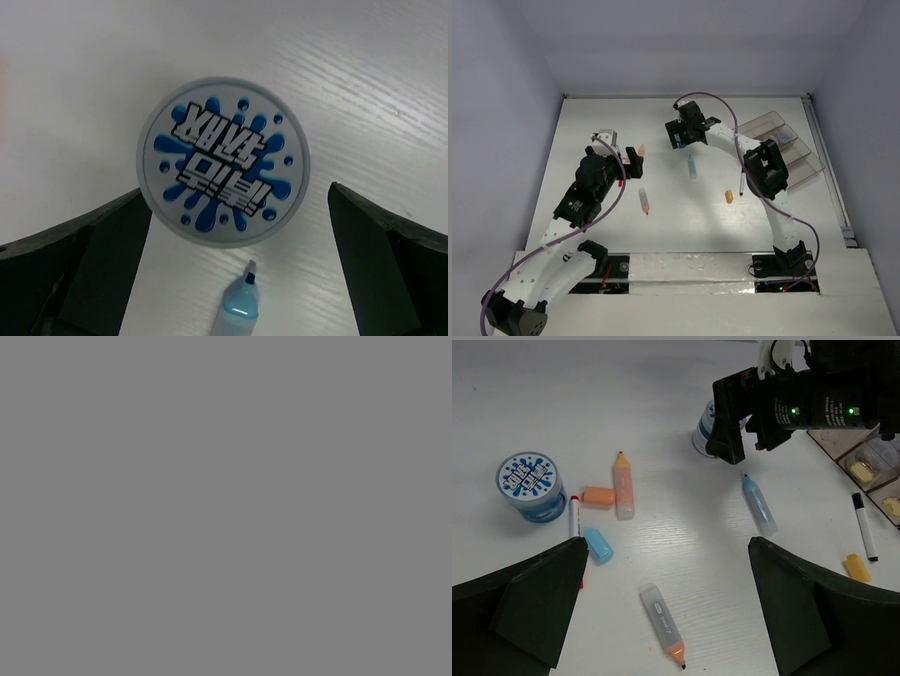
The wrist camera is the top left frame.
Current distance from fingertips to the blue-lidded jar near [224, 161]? Approximately 1.6 in
